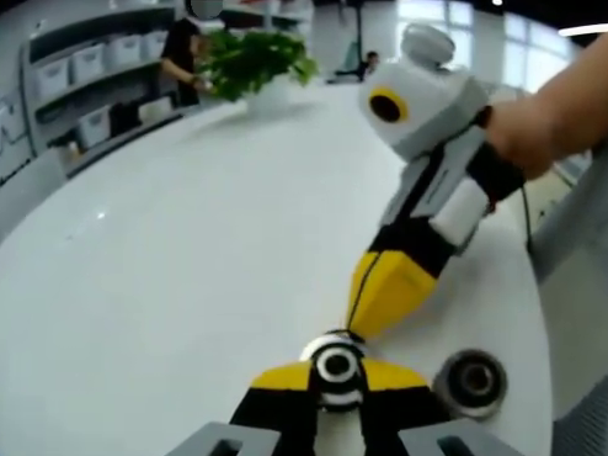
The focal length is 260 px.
Where along the depth axis is the surface at x=316, y=441, counting from the camera in millimetres? Tell me briefly.
Estimated at 100 mm.
Is it the surface at x=440, y=223 or the surface at x=357, y=287 that's farther from the camera? Tell me briefly.
The surface at x=357, y=287.
Give me the depth of the surface at x=302, y=106. Use millimetres. Tell me briefly.
850 mm.
How long would a straight line from the surface at x=302, y=106 to the surface at x=440, y=223 be in millimetres? Tell me briefly.
roughly 859 mm
From the camera's point of view, which is nearer: the surface at x=126, y=325 or the surface at x=287, y=227? Tell me briefly.
The surface at x=126, y=325 is closer.
In this picture, how far from the camera is the surface at x=478, y=330 in millimetres? Tell me briefly.
It's 136 mm away.
Compute the norm of the vector from the surface at x=287, y=227 to the surface at x=357, y=287. Use millimetres. Tell me briefly.
approx 125 mm
